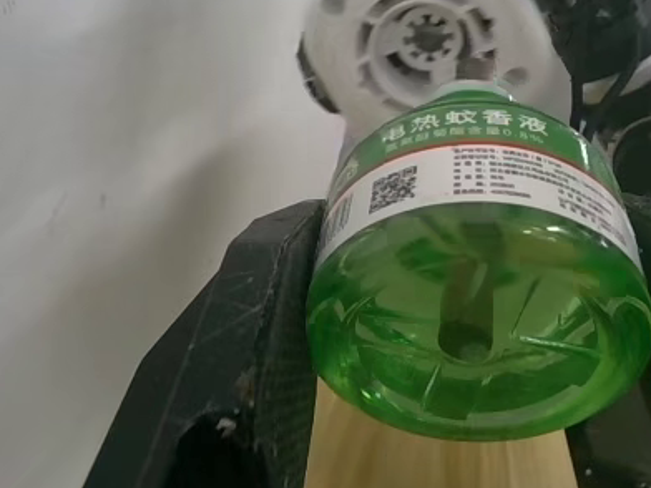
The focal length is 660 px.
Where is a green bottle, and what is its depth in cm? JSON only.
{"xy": [482, 312], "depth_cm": 7.9}
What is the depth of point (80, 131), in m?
0.22
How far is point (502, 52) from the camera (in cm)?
16.2
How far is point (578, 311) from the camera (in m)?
0.08
